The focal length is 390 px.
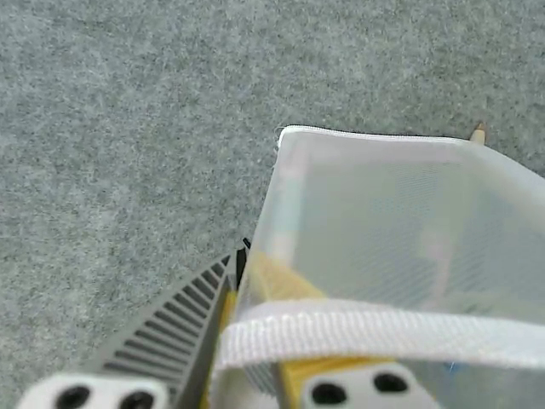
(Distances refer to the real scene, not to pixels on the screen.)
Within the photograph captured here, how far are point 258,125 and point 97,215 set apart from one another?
11.9 cm

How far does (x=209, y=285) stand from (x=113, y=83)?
0.205 metres

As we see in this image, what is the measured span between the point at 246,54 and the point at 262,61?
1.2 centimetres

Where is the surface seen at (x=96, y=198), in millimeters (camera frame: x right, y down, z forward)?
(-106, -1, 246)

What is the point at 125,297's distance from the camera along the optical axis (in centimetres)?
25.2

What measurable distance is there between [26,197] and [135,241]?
71 millimetres

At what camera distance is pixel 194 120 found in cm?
25.0

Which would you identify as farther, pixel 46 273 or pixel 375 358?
pixel 46 273

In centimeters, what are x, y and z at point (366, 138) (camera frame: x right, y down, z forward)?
(6.8, -4.0, 25.2)

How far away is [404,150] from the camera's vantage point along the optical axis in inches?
8.98

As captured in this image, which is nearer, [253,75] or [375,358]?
[375,358]

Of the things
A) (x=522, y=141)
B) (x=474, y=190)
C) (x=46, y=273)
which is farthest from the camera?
(x=522, y=141)

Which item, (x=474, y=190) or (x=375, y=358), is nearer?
(x=375, y=358)

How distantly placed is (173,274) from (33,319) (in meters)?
0.091

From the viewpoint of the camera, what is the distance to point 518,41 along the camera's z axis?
277 millimetres

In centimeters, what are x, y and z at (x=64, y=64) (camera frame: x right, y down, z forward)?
(-12.2, -8.3, 23.8)

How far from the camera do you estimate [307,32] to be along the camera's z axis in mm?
256

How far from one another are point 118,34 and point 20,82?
0.066 m

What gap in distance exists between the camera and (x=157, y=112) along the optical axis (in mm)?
247

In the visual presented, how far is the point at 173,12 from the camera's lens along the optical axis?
0.801 feet

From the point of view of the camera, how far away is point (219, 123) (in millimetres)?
253

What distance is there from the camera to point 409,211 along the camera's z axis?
0.200m

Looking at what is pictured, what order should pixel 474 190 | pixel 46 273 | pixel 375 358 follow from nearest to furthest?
pixel 375 358, pixel 474 190, pixel 46 273
